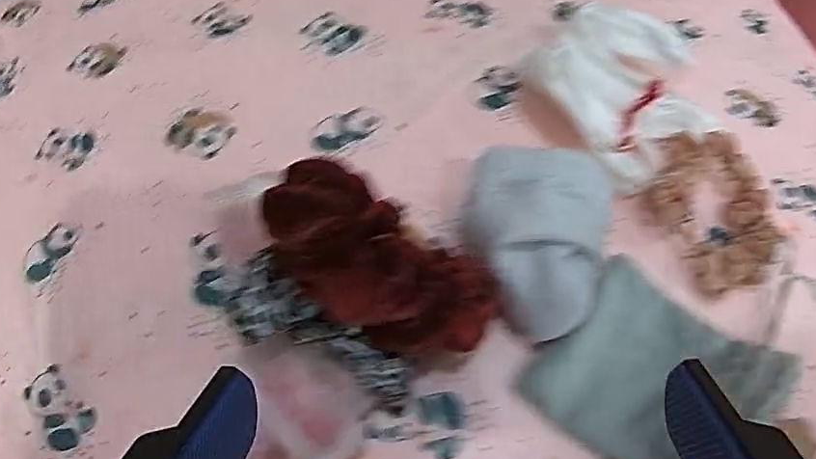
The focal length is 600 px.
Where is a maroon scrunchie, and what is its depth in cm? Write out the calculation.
Position in the image: (419, 301)
Endpoints: (266, 191), (478, 342)
Apparent span = sqrt((478 - 266)^2 + (342 - 191)^2) = 260 px
Real span ≈ 8.4 cm
Depth = focal length * real span / apparent span = 600 * 8.4 / 260 = 19.4 cm
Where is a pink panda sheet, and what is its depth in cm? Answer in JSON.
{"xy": [12, 301], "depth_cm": 19.8}
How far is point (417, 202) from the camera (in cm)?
24.9
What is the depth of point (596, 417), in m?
0.200
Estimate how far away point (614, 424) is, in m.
0.199
